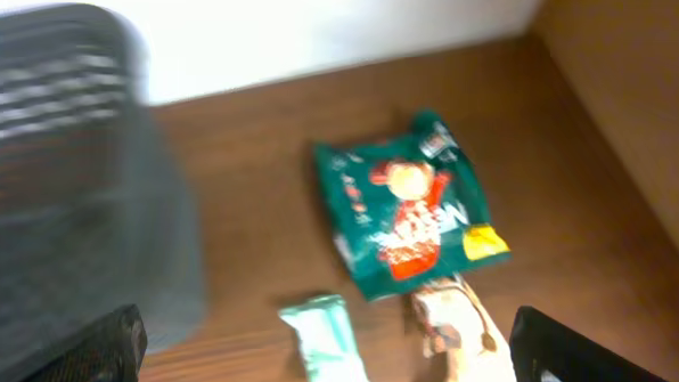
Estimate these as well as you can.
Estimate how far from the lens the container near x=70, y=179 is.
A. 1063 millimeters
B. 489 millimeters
B
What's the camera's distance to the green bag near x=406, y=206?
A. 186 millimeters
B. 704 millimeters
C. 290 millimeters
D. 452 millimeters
D
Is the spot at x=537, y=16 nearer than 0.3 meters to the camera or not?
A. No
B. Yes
A
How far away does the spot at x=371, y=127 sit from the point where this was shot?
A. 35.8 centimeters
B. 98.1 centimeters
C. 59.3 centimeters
C
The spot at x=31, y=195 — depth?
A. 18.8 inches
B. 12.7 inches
A
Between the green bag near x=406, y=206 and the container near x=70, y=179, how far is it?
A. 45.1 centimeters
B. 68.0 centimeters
A
